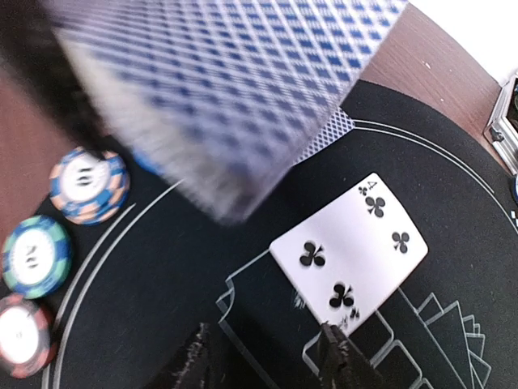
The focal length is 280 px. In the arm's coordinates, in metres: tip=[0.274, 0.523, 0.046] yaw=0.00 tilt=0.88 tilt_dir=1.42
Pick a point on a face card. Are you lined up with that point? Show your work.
Face card: pixel (353, 251)
Where the gripper would land if lowered vertically: (257, 335)
Offset right in the picture ~ 0.052 m
Offset up in the picture ~ 0.042 m
Picture right, in the arm's axes = (cos(yaw), sin(yaw)) = (cos(0.00), sin(0.00)) = (1.000, 0.000)
Picture up, in the arm's axes = (-sin(yaw), cos(yaw)) = (0.000, 1.000)
Move = offset right * picture right + offset up * picture up = 0.052 * (1.000, 0.000) + 0.042 * (0.000, 1.000) = (0.052, 0.042) m
Target = tip + move = (0.274, 0.523) + (0.052, 0.042) = (0.326, 0.565) m
Distance to move = sqrt(0.052**2 + 0.042**2) = 0.067 m
Lined up (within 0.02 m)? 0.067 >= 0.02, so no
